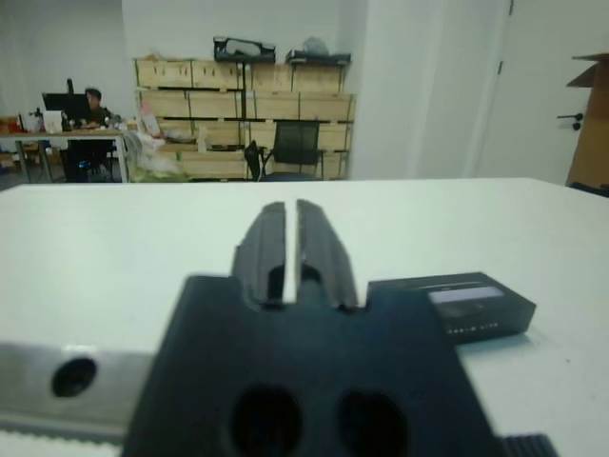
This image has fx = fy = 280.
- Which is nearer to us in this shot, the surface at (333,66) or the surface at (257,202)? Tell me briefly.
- The surface at (257,202), by the look of it.
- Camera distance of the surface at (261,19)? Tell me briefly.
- Somewhere near 266 cm.
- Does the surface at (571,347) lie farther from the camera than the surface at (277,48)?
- no
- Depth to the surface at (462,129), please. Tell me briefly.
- The camera is 254 cm from the surface at (462,129).
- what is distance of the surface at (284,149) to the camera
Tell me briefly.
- The depth is 250 cm.
